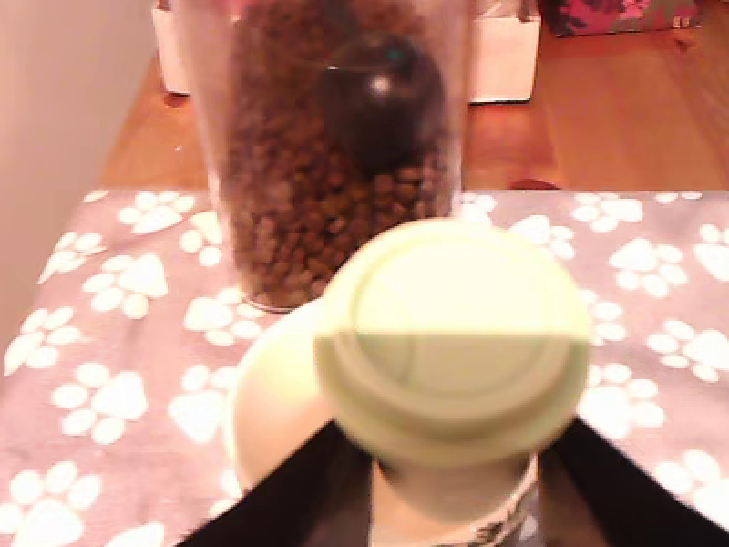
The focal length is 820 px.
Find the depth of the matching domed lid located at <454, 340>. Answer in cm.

~10.0 centimeters

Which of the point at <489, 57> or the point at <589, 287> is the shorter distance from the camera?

The point at <589, 287>

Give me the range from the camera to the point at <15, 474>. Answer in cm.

~28.8 centimeters

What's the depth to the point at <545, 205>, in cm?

~38.7 centimeters

